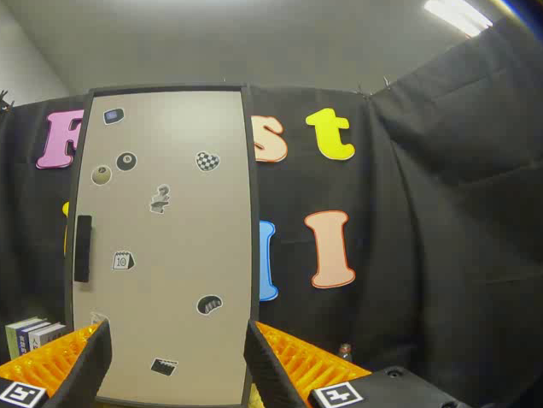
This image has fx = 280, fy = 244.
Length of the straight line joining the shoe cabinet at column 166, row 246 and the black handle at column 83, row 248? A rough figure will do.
16 centimetres.
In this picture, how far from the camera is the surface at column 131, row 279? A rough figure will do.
45 centimetres.
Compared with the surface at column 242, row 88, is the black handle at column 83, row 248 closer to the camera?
Yes.
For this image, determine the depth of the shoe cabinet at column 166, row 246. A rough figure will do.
48 centimetres.
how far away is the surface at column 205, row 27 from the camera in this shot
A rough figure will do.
214 centimetres.
